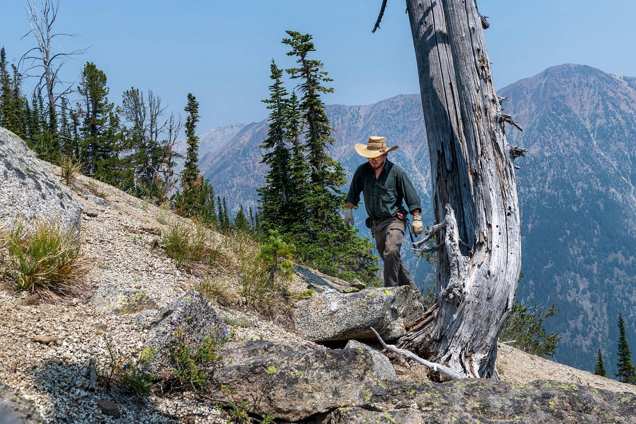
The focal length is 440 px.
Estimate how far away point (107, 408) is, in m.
2.910
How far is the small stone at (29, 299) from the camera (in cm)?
383.4
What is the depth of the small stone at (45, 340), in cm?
334.2
